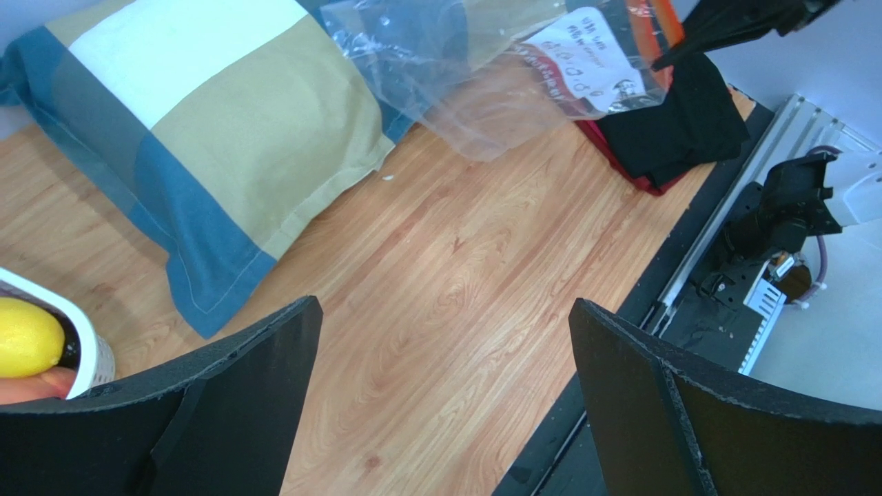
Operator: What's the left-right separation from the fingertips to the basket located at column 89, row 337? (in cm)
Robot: 31.6 left
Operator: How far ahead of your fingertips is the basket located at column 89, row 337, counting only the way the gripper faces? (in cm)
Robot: 10.8
